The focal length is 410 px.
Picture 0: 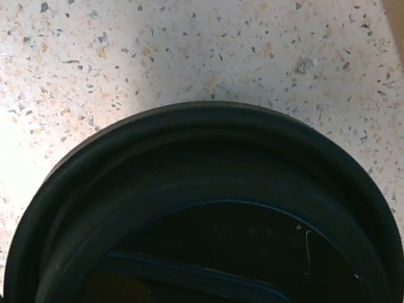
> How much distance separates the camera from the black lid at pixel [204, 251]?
74 mm
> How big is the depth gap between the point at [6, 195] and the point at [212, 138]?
109 mm
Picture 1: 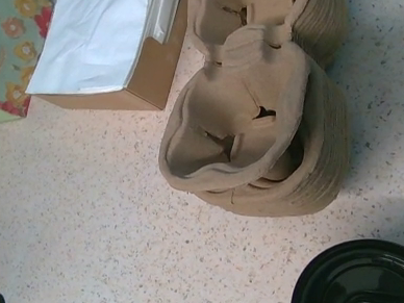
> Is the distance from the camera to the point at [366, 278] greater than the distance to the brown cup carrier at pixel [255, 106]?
no
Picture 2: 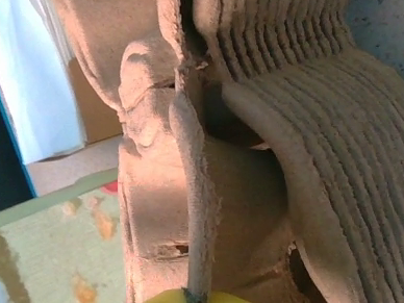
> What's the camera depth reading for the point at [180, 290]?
89 mm
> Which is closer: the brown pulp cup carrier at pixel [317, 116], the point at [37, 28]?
the brown pulp cup carrier at pixel [317, 116]
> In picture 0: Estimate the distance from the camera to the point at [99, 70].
181 mm
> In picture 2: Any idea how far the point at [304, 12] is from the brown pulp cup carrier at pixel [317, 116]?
38 mm
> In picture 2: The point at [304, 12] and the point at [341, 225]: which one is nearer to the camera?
the point at [341, 225]
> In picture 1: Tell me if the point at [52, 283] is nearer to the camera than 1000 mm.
yes
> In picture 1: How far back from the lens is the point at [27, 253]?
537 mm
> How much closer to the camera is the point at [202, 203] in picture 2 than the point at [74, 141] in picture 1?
460 mm
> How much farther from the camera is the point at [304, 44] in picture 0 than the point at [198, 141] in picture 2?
95 mm
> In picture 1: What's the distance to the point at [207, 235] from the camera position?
373 mm
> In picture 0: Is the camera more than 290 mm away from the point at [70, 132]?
no
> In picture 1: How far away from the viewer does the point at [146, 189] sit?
438 mm
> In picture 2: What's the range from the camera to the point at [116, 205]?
256 mm
